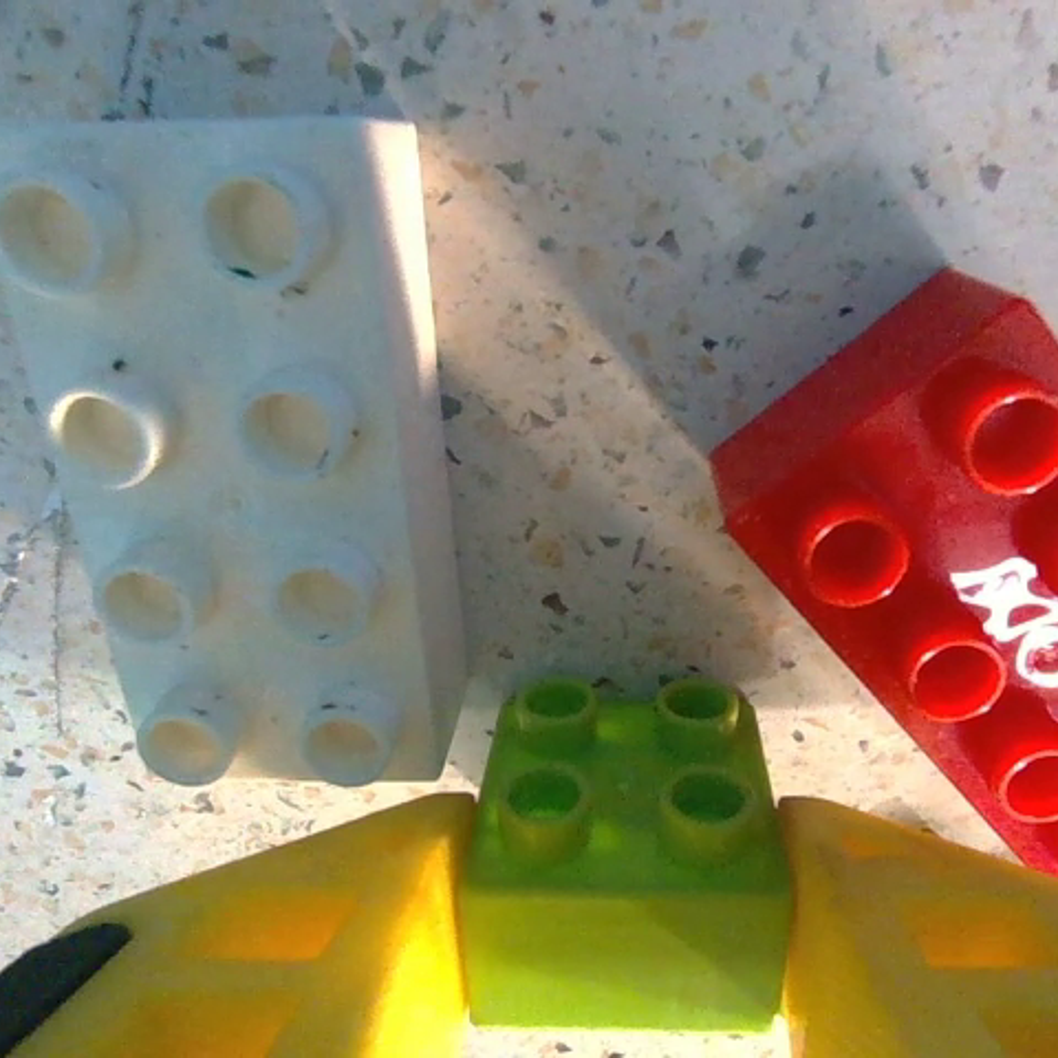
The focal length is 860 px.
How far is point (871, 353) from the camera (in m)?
0.083
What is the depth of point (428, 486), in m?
0.086
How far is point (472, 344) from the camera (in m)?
0.090
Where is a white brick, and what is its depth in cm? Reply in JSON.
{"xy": [219, 422], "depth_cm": 7.3}
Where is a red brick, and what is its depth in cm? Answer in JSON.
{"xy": [1021, 598], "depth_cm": 7.8}
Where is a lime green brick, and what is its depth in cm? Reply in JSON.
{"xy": [618, 871], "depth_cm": 8.2}
